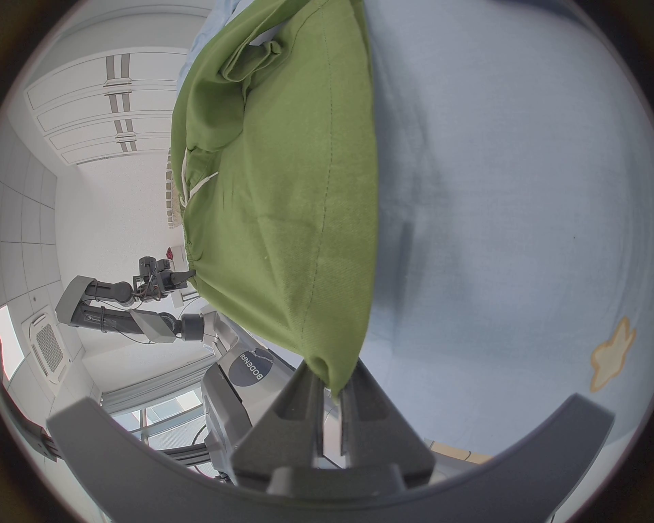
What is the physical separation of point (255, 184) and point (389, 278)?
0.12 m

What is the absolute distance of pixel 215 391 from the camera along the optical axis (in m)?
0.20

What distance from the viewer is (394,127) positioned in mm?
66

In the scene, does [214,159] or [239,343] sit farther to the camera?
[239,343]

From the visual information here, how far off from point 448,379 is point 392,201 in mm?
101

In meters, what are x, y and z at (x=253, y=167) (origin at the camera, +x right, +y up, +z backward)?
(-0.060, 0.079, -0.130)

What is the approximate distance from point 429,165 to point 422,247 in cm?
3.5

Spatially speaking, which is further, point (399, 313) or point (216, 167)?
point (216, 167)

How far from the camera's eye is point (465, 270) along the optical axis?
61 mm

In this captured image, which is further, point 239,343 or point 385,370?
point 239,343

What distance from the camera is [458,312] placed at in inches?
2.60

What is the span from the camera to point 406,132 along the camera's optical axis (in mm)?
64

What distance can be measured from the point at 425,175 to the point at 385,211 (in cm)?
2.5

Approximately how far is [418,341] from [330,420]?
0.520 ft

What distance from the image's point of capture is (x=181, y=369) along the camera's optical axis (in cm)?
236.8

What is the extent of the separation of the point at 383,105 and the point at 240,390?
0.33 meters

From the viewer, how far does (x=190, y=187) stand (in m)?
0.25

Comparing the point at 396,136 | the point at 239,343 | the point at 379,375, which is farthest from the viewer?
the point at 239,343

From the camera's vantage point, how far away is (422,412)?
89mm

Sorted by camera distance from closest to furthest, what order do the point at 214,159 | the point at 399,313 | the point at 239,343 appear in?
the point at 399,313 → the point at 214,159 → the point at 239,343

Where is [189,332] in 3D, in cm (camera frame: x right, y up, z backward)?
(-38.1, -19.6, -39.8)

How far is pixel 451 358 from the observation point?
72 mm

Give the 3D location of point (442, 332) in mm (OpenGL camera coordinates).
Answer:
(57, -34, -73)
